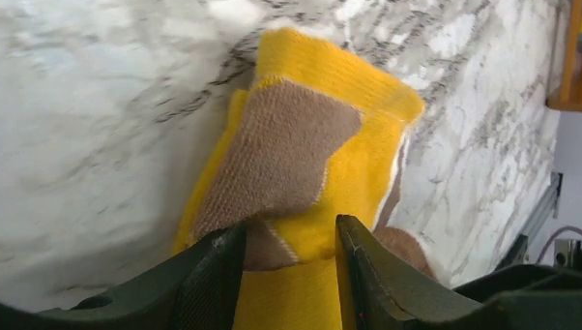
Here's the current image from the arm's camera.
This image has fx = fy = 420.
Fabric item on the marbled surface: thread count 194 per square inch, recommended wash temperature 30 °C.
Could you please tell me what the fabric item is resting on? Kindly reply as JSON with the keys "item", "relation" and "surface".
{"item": "fabric item", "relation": "on", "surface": "marbled surface"}
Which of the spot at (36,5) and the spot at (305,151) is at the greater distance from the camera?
The spot at (305,151)
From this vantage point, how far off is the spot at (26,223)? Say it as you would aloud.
Eleven centimetres
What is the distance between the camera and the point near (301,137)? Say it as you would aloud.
Fourteen centimetres
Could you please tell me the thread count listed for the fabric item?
194 per square inch
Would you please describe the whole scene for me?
A yellow and brownish-grey piece of fabric lies on a white and grey marbled surface. Dark gripper fingers reach in from the bottom of the view, close to the fabric. Part of an orange-brown object and some dark items can be seen along the right edge.
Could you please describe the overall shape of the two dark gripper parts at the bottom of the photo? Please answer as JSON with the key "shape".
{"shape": "tapered, narrowing to pointed tips"}
